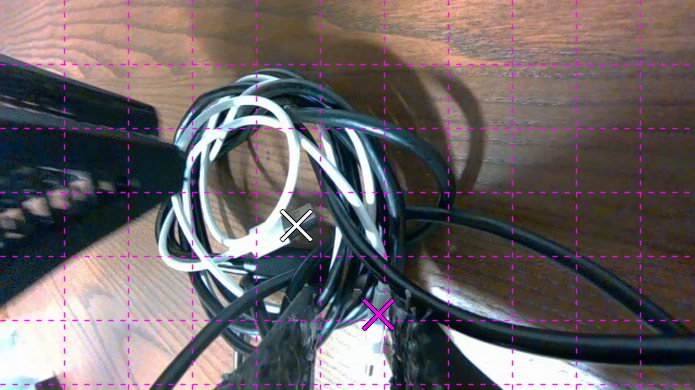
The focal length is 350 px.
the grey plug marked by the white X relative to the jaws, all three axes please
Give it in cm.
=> 1.9cm left, 0.4cm up, 4.5cm forward
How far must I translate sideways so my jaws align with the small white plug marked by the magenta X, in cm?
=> 1.0cm right
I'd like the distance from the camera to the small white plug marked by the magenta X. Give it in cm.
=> 9.8cm
